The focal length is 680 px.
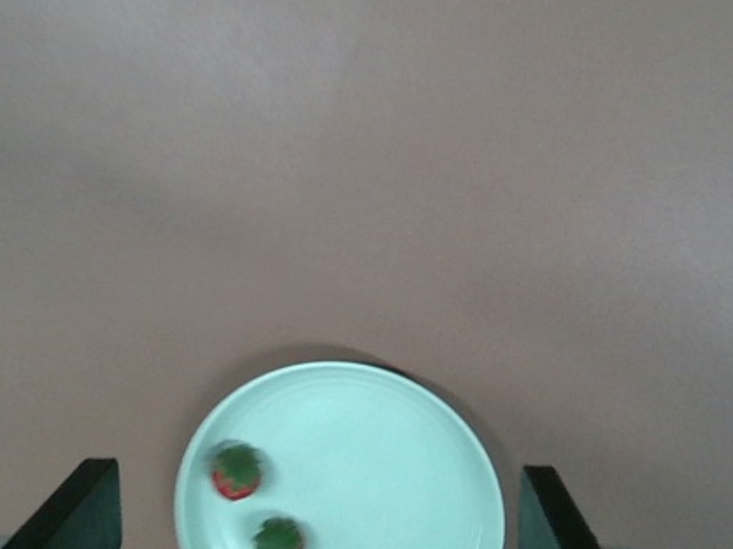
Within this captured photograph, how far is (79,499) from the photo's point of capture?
132 mm

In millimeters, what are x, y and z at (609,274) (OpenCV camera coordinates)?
(144, 0, 402)

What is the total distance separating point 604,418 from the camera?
41.6cm

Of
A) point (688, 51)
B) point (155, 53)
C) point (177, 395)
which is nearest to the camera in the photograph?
point (688, 51)

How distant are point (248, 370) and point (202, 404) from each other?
3.8 centimetres

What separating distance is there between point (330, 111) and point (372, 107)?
0.083 ft

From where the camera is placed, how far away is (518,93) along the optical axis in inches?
15.42

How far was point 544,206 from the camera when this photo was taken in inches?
15.75

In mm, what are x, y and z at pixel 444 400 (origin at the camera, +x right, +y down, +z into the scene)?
(48, 78, 424)

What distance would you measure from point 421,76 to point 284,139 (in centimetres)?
9.0

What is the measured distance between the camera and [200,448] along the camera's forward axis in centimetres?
42.3

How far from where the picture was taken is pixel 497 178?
40.0 cm

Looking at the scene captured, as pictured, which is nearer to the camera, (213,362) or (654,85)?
(654,85)

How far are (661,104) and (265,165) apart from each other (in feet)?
0.77

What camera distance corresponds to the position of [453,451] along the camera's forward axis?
0.42m

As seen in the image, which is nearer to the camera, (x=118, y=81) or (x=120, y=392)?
(x=118, y=81)

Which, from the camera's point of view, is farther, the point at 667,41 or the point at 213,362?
the point at 213,362

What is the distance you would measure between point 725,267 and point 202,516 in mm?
352

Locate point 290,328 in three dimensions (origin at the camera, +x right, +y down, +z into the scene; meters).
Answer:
(-0.048, 0.034, 0.428)

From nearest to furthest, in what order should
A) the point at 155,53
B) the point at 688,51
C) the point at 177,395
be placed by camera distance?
the point at 688,51 → the point at 155,53 → the point at 177,395

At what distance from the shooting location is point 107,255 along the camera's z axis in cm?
43.3

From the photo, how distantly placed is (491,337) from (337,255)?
4.19 inches

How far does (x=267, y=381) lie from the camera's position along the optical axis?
0.41m
